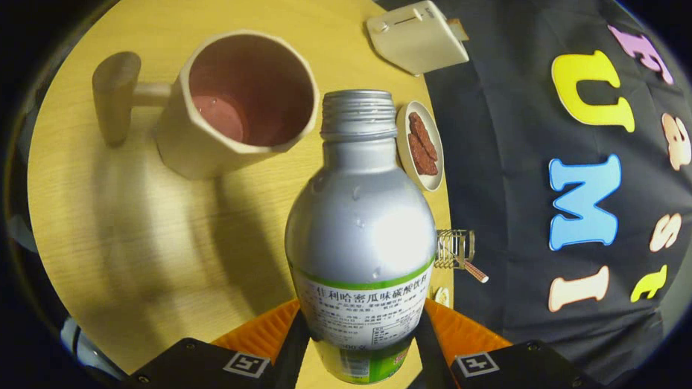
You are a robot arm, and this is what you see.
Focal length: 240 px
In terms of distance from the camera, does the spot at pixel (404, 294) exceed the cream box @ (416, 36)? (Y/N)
N

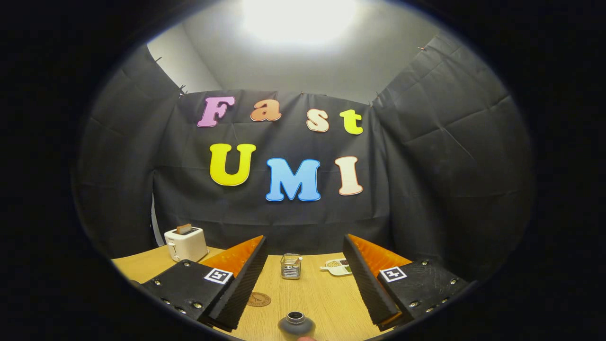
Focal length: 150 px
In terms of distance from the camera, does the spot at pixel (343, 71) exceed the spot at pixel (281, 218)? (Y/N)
Y

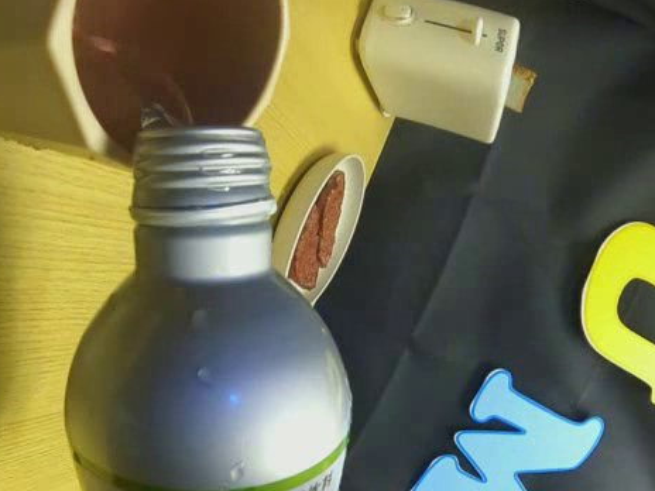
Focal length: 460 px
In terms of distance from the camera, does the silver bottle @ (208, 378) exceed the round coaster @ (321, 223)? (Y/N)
N

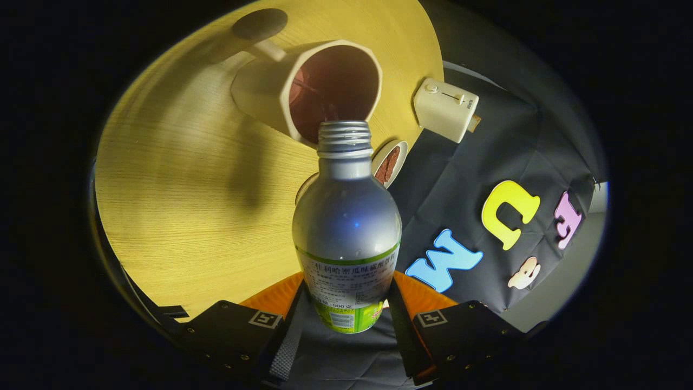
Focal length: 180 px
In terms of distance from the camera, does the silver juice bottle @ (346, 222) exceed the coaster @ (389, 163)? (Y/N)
N

